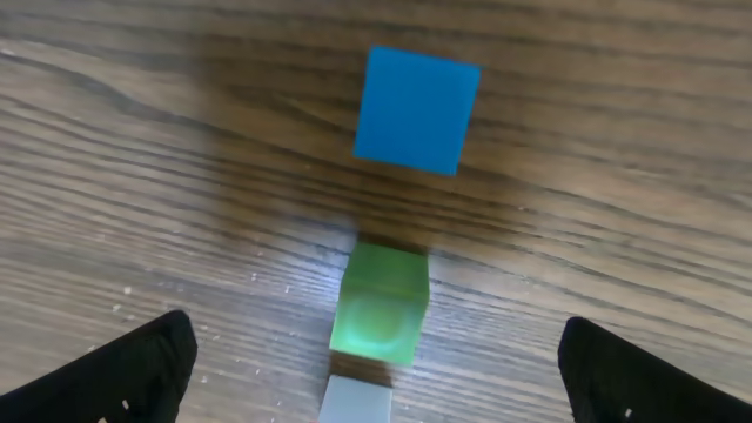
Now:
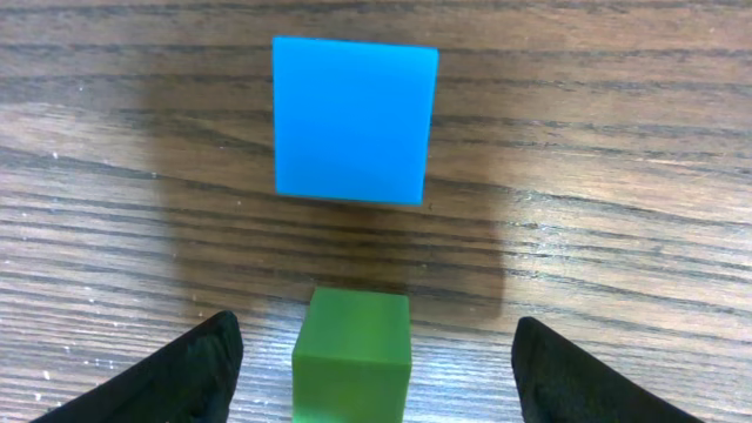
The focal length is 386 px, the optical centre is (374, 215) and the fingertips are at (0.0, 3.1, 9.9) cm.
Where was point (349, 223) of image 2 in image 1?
[388, 192]
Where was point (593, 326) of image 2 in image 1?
[572, 300]
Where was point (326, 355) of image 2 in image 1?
[367, 285]
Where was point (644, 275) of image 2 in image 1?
[616, 262]
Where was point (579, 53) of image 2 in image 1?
[580, 83]
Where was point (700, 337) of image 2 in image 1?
[657, 319]
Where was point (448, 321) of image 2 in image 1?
[456, 282]
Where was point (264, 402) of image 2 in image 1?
[298, 335]
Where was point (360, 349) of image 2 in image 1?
[392, 286]
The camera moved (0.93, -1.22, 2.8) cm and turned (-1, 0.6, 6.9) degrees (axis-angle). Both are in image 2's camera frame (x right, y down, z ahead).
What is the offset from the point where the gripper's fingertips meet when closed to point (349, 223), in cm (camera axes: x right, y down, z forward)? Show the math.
In image 1: (388, 192)
Lens distortion: small
Without the rotation = (388, 192) rotated by (1, -0.6, -6.9) degrees = (381, 184)
Shift in y = 184 - 223 = -39 px
Pixels from centre = 184 - 215 = -31 px
Depth = (focal length * move down - pixels from centre * move ahead) / shift = (386 * (-1.22) - (-31) * 2.8) / (-39) = (-470.92 - (-86.8)) / (-39) = -384.12 / (-39) = 9.8 cm
Right of the camera = (x - centre x) * depth / focal length = (349 - 374) * 9.8 / 386 = -0.6 cm
Down from the camera = (y - centre y) * depth / focal length = (223 - 215) * 9.8 / 386 = 0.2 cm
From the fingertips = (right, down, depth) - fingertips = (-0.6, 0.2, 9.8) - (0.0, 3.1, 9.9) = (-0.6, -2.9, -0.1) cm
Between the fingers? no
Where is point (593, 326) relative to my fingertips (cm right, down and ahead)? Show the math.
In image 1: (572, 300)
Lens distortion: small
Without the rotation = (572, 300) rotated by (1, -0.6, -6.9) degrees = (575, 269)
Shift in y = 269 - 326 = -57 px
Pixels from centre = 269 - 215 = 54 px
Depth = (focal length * move down - pixels from centre * move ahead) / shift = (386 * (-1.22) - 54 * 2.8) / (-57) = (-470.92 - 151.2) / (-57) = -622.12 / (-57) = 10.9 cm
Right of the camera = (x - centre x) * depth / focal length = (593 - 374) * 10.9 / 386 = 6.2 cm
Down from the camera = (y - centre y) * depth / focal length = (326 - 215) * 10.9 / 386 = 3.1 cm
From the fingertips = (right, down, depth) - fingertips = (6.2, 3.1, 10.9) - (0.0, 3.1, 9.9) = (6.2, 0.0, 1.0) cm
Between the fingers? no
